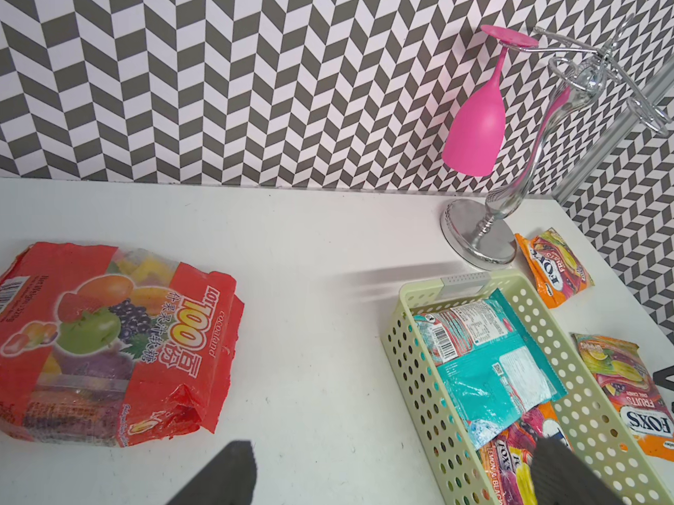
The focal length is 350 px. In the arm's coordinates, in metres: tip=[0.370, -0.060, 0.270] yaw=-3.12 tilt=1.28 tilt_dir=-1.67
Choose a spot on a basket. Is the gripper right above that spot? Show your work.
Basket: pixel (602, 440)
Where the gripper would land: below the picture
Offset right in the picture ≈ 0.364 m
Offset up in the picture ≈ 0.106 m
Picture right, in the arm's axes = (cos(yaw), sin(yaw)) = (cos(-3.12), sin(-3.12)) = (-1.000, -0.022)
Picture up, in the arm's axes = (-sin(yaw), cos(yaw)) = (0.022, -1.000)
Move = offset right × picture right + offset up × picture up = 0.364 × (-1.000, -0.022) + 0.106 × (0.022, -1.000) = (-0.362, -0.114) m
Goal = tip + move = (0.370, -0.060) + (-0.362, -0.114) = (0.008, -0.174) m
Length of the move = √((-0.362)² + (-0.114)²) = 0.380 m
Lined up (within 0.02 m)? 0.380 ≥ 0.02, so no
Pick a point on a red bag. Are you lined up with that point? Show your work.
Red bag: pixel (93, 353)
Where the gripper would land: below the picture
Offset right in the picture ≈ -0.146 m
Offset up in the picture ≈ 0.098 m
Picture right, in the arm's axes = (cos(yaw), sin(yaw)) = (cos(-3.12), sin(-3.12)) = (-1.000, -0.022)
Picture up, in the arm's axes = (-sin(yaw), cos(yaw)) = (0.022, -1.000)
Move = offset right × picture right + offset up × picture up = -0.146 × (-1.000, -0.022) + 0.098 × (0.022, -1.000) = (0.148, -0.095) m
Goal = tip + move = (0.370, -0.060) + (0.148, -0.095) = (0.518, -0.155) m
Length of the move = √(0.148² + (-0.095)²) = 0.176 m
Lined up (within 0.02 m)? 0.176 ≥ 0.02, so no
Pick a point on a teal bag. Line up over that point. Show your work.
Teal bag: pixel (501, 379)
Where the gripper would land: below the picture
Offset right in the picture ≈ 0.224 m
Offset up in the picture ≈ 0.142 m
Picture right, in the arm's axes = (cos(yaw), sin(yaw)) = (cos(-3.12), sin(-3.12)) = (-1.000, -0.022)
Picture up, in the arm's axes = (-sin(yaw), cos(yaw)) = (0.022, -1.000)
Move = offset right × picture right + offset up × picture up = 0.224 × (-1.000, -0.022) + 0.142 × (0.022, -1.000) = (-0.221, -0.147) m
Goal = tip + move = (0.370, -0.060) + (-0.221, -0.147) = (0.149, -0.207) m
Length of the move = √((-0.221)² + (-0.147)²) = 0.265 m
Lined up already (within 0.02 m)? 0.265 ≥ 0.02, so no
